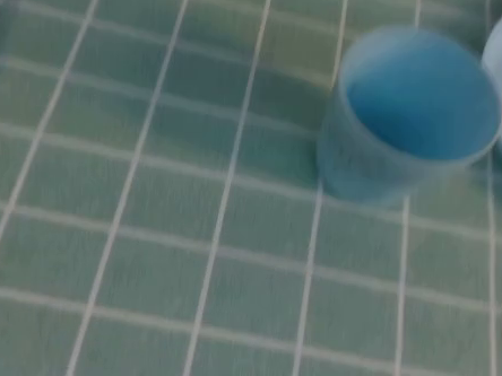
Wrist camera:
Input: I want to know how far the cup is from the camera.
[A] 637mm
[B] 132mm
[C] 377mm
[D] 223mm
Output: C
Input: What's the minimum gripper opening that fits around the cup?
[A] 53mm
[B] 168mm
[C] 95mm
Output: C
